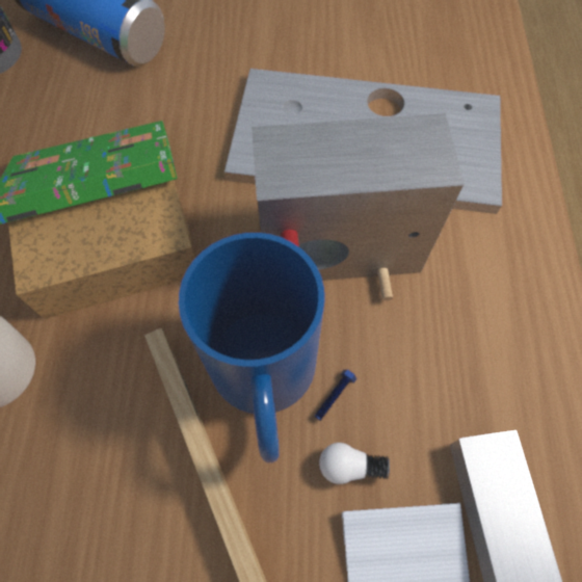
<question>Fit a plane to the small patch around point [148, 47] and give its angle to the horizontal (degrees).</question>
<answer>90</answer>
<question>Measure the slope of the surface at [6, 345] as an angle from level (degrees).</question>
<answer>88</answer>
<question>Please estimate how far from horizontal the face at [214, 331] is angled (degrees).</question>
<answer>90</answer>
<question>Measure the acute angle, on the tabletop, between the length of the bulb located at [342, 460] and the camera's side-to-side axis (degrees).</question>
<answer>5</answer>
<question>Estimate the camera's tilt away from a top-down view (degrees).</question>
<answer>25</answer>
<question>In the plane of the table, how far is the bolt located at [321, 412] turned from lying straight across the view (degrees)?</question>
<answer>52</answer>
